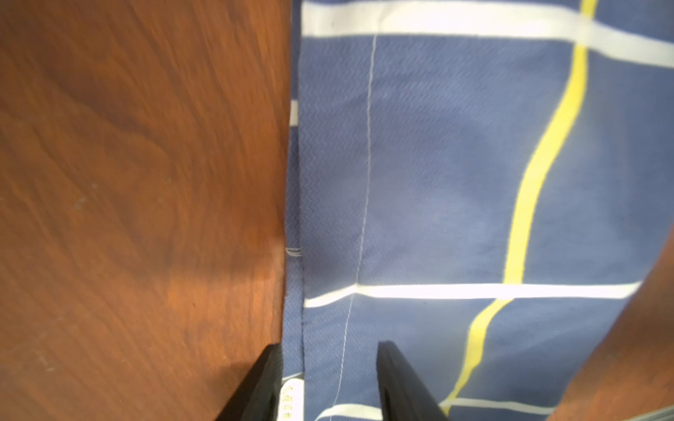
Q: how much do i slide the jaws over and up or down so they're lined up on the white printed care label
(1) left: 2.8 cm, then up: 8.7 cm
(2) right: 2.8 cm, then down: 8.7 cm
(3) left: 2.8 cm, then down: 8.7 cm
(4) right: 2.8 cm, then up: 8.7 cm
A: 3
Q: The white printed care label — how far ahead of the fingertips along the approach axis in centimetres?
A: 2.4 cm
